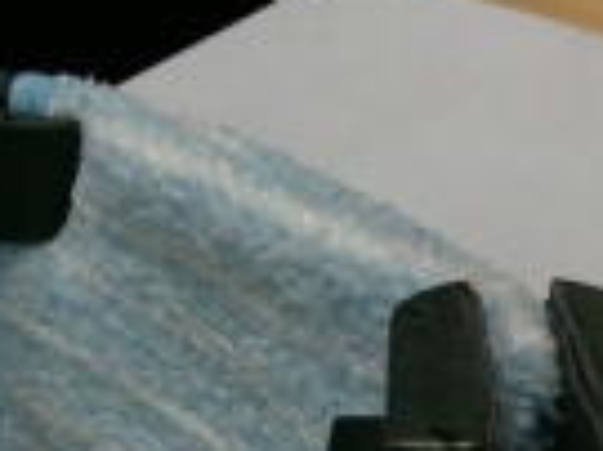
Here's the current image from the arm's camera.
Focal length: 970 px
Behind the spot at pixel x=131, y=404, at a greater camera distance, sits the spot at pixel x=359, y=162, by 0.29 m.
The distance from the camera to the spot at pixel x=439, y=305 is 0.11 m.
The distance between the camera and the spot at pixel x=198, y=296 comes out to 0.16 m.
